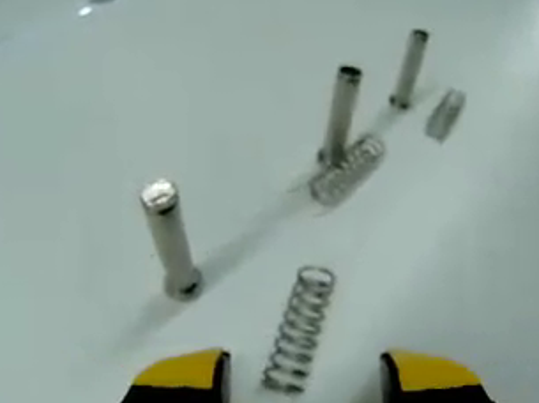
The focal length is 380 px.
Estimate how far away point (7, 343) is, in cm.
11.1
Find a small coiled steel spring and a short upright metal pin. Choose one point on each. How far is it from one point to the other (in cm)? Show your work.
Small coiled steel spring: at (297, 331), depth ≈ 13.9 cm
Short upright metal pin: at (172, 243), depth ≈ 11.5 cm
Difference in the image plane ≈ 5.6 cm
Depth difference = 13.9 - 11.5 = 2.4 cm
Straight-line distance = √(difference in the image plane² + depth difference²) = √(5.6² + 2.4²) = 6.1 cm
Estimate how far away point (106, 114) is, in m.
0.218
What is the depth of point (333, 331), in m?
0.140
